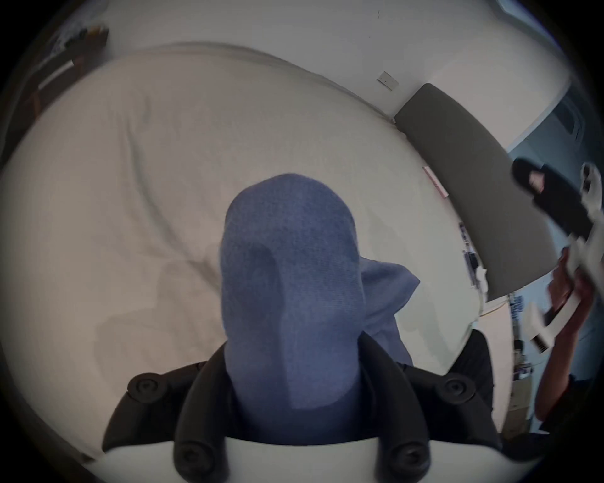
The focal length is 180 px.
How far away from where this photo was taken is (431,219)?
462mm

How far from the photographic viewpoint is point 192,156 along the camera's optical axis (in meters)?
0.19

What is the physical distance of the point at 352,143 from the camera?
1.364 feet

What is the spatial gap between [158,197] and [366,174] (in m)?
0.38

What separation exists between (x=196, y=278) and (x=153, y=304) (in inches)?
1.86

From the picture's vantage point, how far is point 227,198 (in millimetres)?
187

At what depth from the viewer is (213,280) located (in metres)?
0.15

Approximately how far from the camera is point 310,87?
552 millimetres

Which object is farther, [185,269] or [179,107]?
[179,107]

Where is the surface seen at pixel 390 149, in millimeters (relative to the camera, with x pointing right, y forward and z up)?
(347, 585, 363)

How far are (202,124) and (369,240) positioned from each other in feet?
1.07

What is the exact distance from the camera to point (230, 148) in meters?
0.22

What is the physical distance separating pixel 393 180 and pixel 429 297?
315mm

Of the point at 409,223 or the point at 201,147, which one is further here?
the point at 409,223

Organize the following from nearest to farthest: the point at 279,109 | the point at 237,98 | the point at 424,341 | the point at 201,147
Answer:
the point at 201,147 → the point at 424,341 → the point at 237,98 → the point at 279,109

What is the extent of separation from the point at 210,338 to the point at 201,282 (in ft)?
0.16

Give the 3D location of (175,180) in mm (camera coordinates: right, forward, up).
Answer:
(-147, 164, 72)

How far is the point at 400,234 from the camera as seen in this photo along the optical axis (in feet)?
1.05

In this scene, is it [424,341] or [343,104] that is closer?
[424,341]

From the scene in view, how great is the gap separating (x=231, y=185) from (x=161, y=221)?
0.09 metres

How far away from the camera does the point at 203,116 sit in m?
0.23

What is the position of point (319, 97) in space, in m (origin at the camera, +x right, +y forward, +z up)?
(0.065, 0.526, 0.546)

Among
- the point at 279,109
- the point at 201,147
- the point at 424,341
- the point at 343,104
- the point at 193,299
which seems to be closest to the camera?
the point at 193,299
